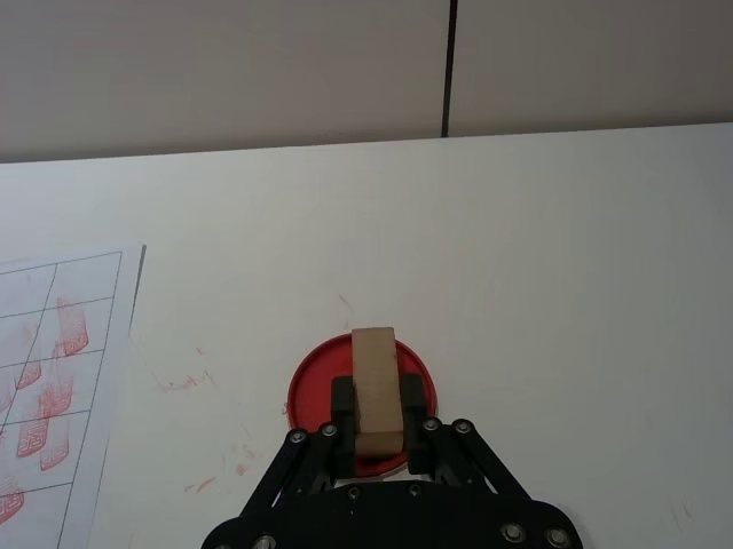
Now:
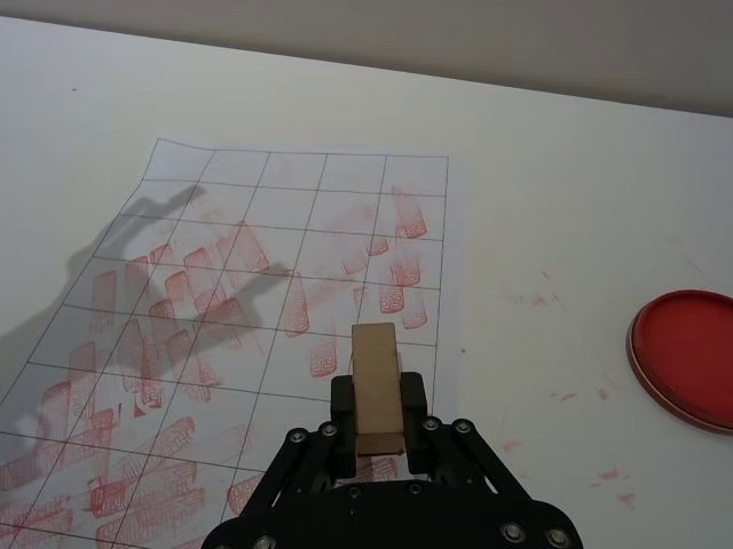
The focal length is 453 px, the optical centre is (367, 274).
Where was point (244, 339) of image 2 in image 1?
out of view
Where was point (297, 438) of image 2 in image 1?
on the gripper
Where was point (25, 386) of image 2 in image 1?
out of view
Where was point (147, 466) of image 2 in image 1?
out of view
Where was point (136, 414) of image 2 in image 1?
out of view
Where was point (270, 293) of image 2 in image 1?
out of view
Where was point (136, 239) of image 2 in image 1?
out of view
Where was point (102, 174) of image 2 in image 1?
out of view
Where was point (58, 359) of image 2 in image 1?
out of view
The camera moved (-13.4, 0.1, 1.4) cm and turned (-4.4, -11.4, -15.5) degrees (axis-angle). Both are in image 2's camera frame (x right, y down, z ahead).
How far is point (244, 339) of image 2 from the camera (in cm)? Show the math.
Match in image 1: out of view, so can't triangulate
Depth ≈ 22.3 cm
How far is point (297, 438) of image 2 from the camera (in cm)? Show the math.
Match in image 1: it moves with the camera, so can't triangulate
Depth ≈ 14.6 cm
